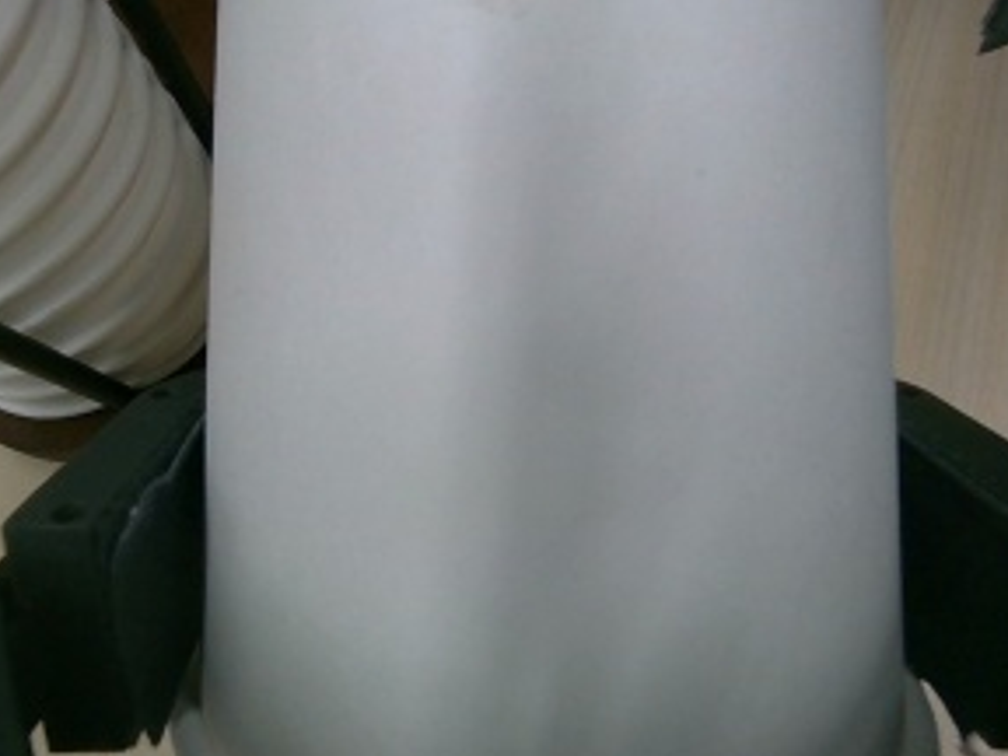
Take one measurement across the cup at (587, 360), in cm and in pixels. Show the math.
Actual span: about 6.0 cm
Endpoints: (211, 360), (890, 360)
Span in the image = 890 - 211 = 679 px
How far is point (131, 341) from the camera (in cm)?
17.7
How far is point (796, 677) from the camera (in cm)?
6.1
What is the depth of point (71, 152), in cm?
13.8
